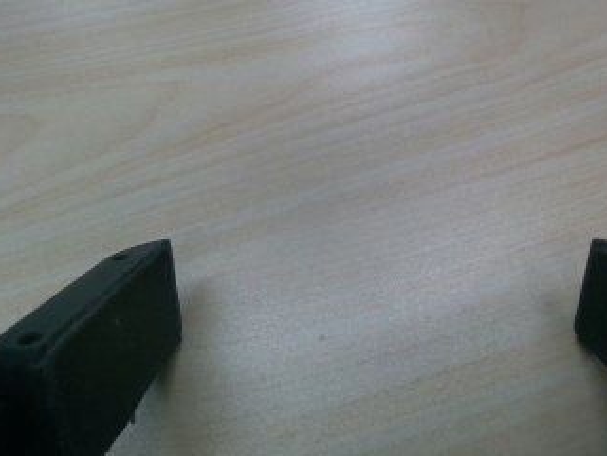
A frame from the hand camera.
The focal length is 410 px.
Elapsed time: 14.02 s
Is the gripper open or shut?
The gripper is open.

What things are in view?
Two gripper fingers and a wood-grain surface.

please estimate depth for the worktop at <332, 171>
5.5 in.

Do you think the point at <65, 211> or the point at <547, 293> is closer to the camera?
The point at <547, 293>.

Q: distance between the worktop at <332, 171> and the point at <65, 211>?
3.5 in.

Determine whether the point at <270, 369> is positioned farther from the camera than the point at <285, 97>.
No.

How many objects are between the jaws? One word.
Zero

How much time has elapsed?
The elapsed time is 14.02 s.

